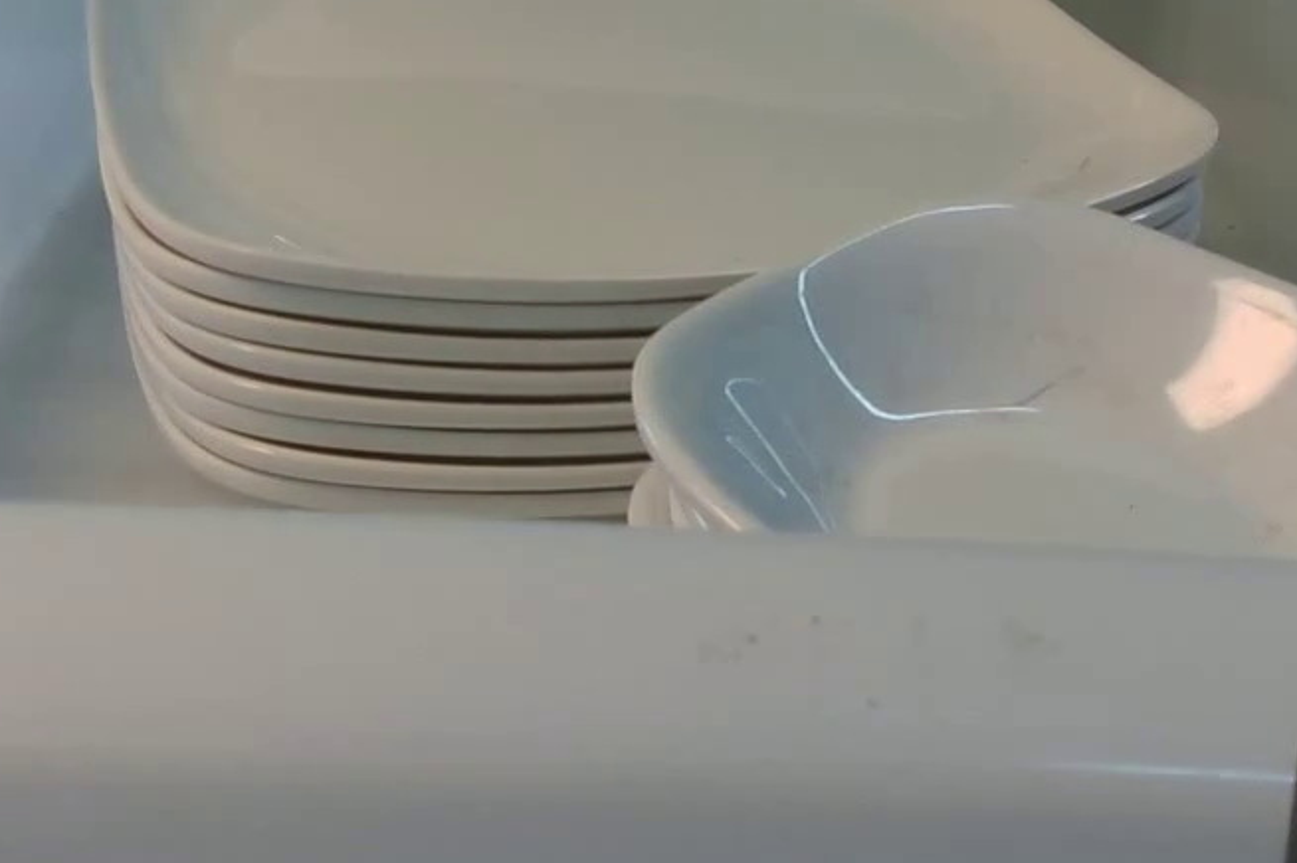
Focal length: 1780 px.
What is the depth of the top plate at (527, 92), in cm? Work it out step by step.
Physical size ≈ 24.5 cm
Opposite edges: (98, 98), (1132, 63)
Apparent size = √((1132 - 98)² + (98 - 63)²) = 1035 px
Distance from the camera = focal length · physical size / apparent size = 1780 · 24.5 / 1035 = 42.1 cm
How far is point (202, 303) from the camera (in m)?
0.342
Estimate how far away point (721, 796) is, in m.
0.139
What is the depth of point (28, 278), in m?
0.461
